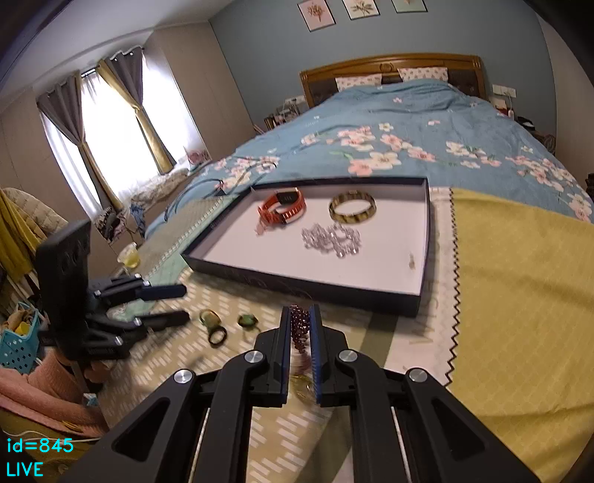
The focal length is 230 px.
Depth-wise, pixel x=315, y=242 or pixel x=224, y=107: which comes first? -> Pixel x=315, y=242 is closer.
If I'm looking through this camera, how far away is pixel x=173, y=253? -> About 37.3 cm.
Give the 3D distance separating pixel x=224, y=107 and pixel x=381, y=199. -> ~281.9 cm
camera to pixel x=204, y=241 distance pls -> 32.7 cm or so.
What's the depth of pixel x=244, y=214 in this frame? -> 38.4 cm, roughly.
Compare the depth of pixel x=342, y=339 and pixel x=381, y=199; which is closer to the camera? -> Pixel x=342, y=339 is closer to the camera.
